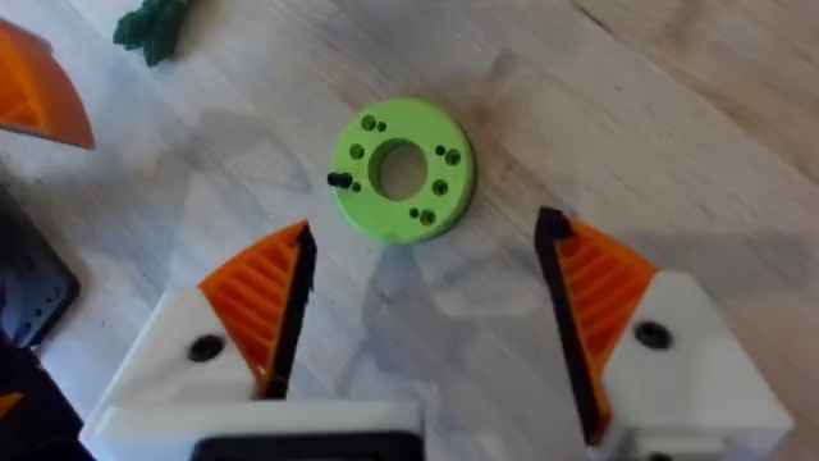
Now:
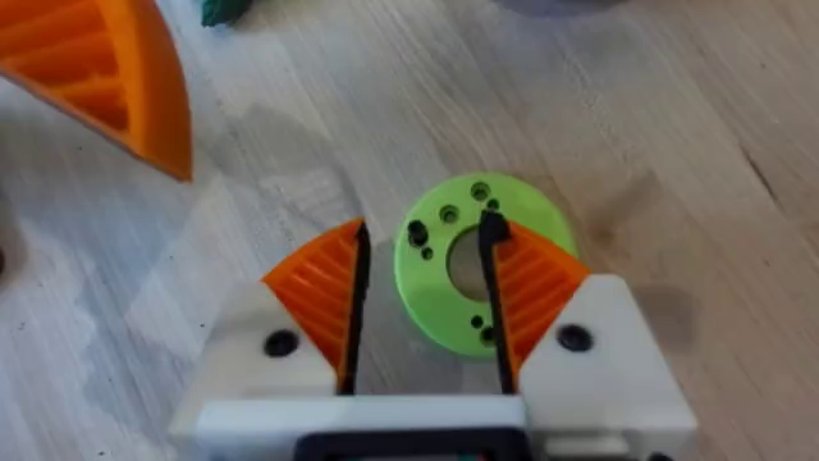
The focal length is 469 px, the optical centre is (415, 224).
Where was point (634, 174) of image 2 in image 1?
[492, 56]
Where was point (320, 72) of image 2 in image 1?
[240, 69]
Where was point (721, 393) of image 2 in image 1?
[605, 202]
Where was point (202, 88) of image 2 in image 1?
[164, 114]
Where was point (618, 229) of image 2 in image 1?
[491, 104]
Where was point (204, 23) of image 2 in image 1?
[149, 65]
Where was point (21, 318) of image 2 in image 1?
[102, 316]
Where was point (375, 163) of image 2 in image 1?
[298, 122]
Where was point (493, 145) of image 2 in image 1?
[379, 75]
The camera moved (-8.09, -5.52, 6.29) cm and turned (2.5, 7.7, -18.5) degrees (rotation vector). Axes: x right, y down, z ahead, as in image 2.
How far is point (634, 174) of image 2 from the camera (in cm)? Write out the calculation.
In image 1: (492, 56)
Lens distortion: small
Without the rotation = (492, 56) rotated by (-2.5, -7.7, 18.5) degrees = (473, 103)
Disparity in x = 473 - 634 = -161 px
Pixels from centre = 473 - 415 = 58 px
Depth = (focal length * move right - pixels from centre * move ahead) / disparity = (469 * (-8.09) - 58 * 6.29) / (-161) = (-3794.21 - 364.82) / (-161) = -4159.03 / (-161) = 25.8 cm
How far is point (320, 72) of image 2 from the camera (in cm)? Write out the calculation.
In image 1: (240, 69)
Lens distortion: small
Without the rotation = (240, 69) rotated by (-2.5, -7.7, 18.5) degrees = (228, 24)
Disparity in x = 228 - 320 = -92 px
Pixels from centre = 228 - 415 = -187 px
Depth = (focal length * move right - pixels from centre * move ahead) / disparity = (469 * (-8.09) - (-187) * 6.29) / (-92) = (-3794.21 - (-1176.23)) / (-92) = -2617.98 / (-92) = 28.5 cm
